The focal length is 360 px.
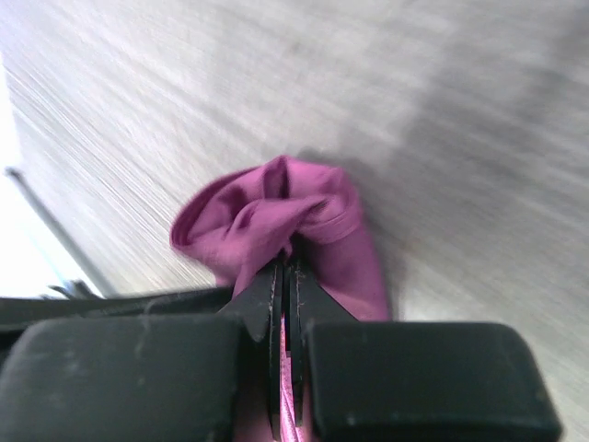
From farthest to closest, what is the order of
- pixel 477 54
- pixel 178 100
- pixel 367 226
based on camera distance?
pixel 178 100, pixel 367 226, pixel 477 54

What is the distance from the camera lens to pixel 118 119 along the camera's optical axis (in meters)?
0.24

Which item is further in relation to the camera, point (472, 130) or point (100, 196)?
point (100, 196)

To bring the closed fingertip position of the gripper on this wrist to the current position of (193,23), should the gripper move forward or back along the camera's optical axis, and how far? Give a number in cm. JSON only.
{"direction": "forward", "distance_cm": 2.0}

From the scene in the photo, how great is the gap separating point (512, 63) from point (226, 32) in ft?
0.38

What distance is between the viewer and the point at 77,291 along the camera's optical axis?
40.7cm

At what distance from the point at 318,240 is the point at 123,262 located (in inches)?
9.54

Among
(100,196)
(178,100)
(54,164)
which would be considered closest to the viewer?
(178,100)

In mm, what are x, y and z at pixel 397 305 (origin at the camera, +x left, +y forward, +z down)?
(-42, 148, 35)

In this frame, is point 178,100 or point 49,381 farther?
point 178,100

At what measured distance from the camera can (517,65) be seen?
0.320 ft

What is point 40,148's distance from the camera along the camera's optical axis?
0.36 metres

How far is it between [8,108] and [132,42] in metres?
0.27

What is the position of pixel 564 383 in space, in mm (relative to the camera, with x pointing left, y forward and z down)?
(-88, 116, 53)

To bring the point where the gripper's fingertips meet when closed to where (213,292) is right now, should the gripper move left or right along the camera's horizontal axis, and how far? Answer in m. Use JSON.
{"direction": "left", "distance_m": 0.027}

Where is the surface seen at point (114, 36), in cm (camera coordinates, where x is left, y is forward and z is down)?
(10.8, 21.3, -11.0)

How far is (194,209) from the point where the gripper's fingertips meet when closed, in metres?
0.04

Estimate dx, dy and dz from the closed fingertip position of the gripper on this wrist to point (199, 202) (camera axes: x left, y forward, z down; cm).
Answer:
(3.8, 0.1, -2.6)

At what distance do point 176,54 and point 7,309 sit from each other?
14.1cm

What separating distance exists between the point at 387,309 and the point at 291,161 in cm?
7.3

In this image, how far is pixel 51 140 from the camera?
1.087 ft

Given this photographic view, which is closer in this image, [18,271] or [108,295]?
[108,295]

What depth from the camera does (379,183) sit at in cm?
13.5

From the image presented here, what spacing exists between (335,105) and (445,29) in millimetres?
44

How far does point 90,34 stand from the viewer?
0.753 feet

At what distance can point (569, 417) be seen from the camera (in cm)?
11.9

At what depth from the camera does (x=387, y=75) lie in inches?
4.74
